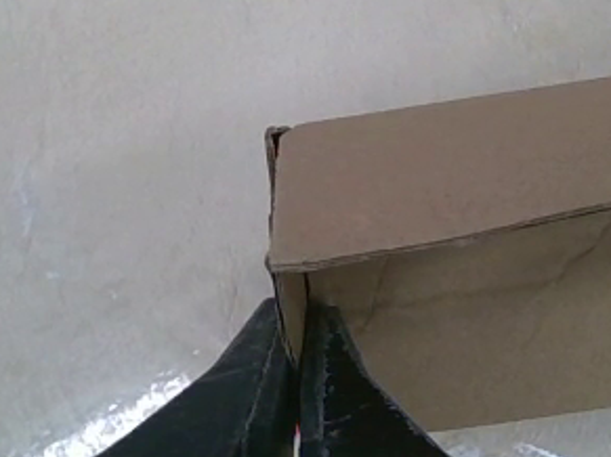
[request] Where along the depth axis is the point at (24, 395), counting from the camera in millimeters? Reply in plain English.
[reply] Roughly 338mm from the viewpoint.
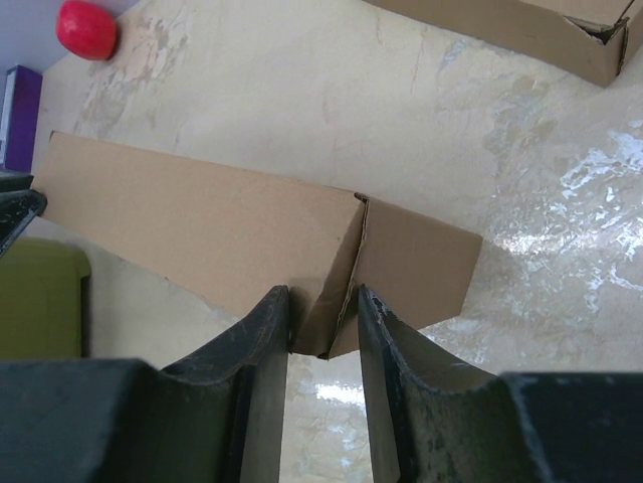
[request] Where along the depth axis is the point at (167, 90), counting from the camera in millimeters? Reply in plain English.
[reply] Roughly 513mm from the viewpoint.
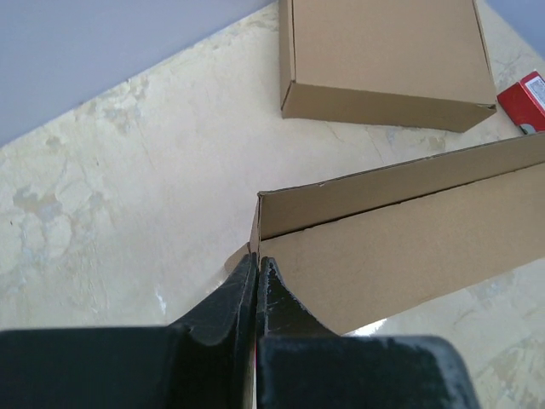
[request] Where along the depth axis is the point at (505, 117), counting from the camera in millimeters? Reply in plain English.
[reply] Roughly 485mm from the viewpoint.
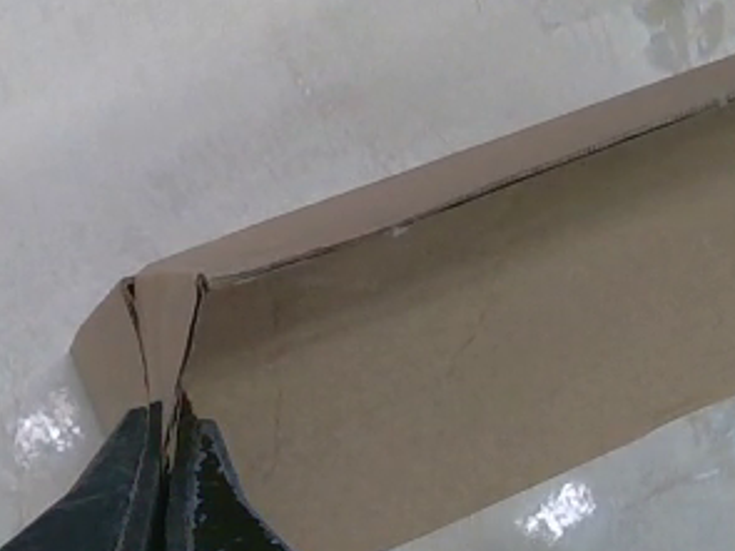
[request] Where along the depth axis is the point at (242, 190), counting from the camera in millimeters? Reply in plain English.
[reply] Roughly 367mm from the viewpoint.
